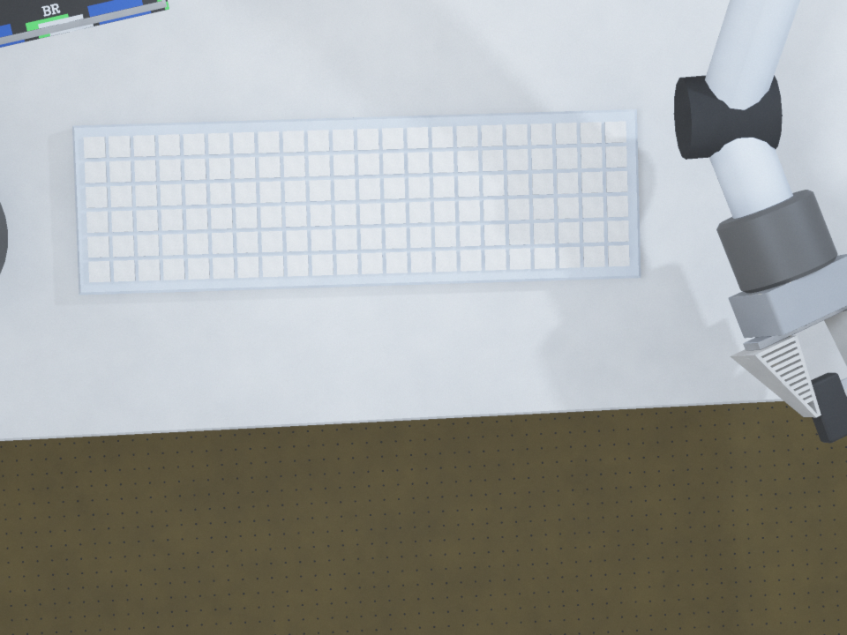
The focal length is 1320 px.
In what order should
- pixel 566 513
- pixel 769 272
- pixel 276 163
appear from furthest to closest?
pixel 566 513 > pixel 276 163 > pixel 769 272

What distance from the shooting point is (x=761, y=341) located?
0.919 m

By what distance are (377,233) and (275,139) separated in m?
0.105

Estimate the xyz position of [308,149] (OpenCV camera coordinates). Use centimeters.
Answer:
(-8.8, -12.9, 101.4)

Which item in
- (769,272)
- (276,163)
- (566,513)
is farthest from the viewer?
(566,513)

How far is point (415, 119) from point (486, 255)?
118 mm

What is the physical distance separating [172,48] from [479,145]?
0.250 meters

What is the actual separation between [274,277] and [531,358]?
8.26 inches

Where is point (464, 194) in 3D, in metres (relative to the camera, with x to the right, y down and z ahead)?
(0.031, -0.094, 1.016)

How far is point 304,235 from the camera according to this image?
101.6 centimetres

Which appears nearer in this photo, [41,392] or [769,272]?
[769,272]

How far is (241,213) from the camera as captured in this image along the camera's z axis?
3.330 feet

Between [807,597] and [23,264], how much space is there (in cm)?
127.0

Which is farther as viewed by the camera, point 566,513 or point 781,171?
point 566,513

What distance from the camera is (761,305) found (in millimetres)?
915

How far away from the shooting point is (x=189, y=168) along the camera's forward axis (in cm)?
101.3

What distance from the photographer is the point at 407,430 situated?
6.071ft

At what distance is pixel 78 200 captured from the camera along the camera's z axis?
1016 mm

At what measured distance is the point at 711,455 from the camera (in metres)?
1.857

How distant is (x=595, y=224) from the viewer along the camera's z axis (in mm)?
1018

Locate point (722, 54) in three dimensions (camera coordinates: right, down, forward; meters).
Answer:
(0.201, -0.177, 0.891)

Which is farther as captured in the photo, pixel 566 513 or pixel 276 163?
pixel 566 513

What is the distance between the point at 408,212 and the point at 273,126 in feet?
0.402
